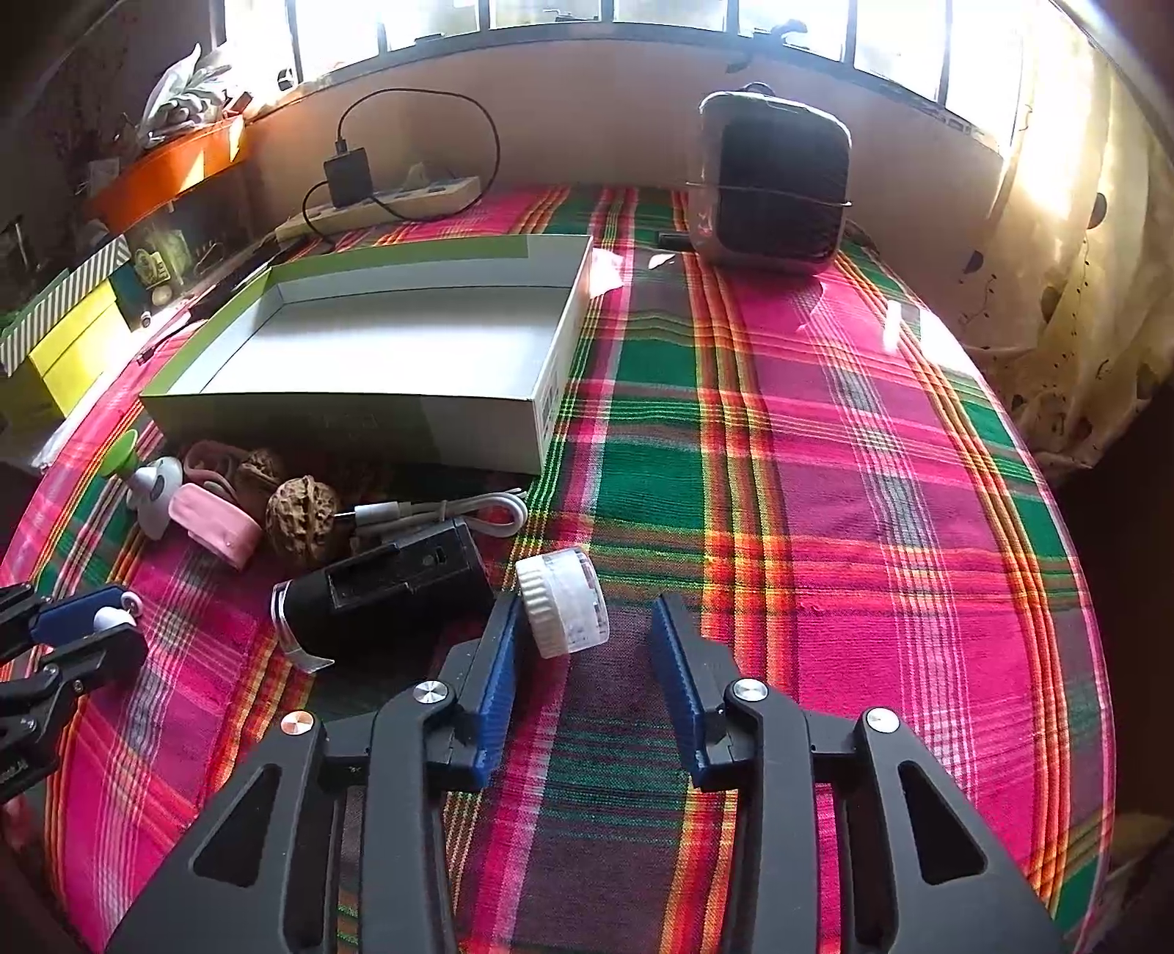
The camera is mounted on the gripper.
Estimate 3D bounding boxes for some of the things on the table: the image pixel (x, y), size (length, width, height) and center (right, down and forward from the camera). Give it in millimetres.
- white plastic bottle cap: [565, 605]; [22, 19, 27]; [-6, 36, 113] mm

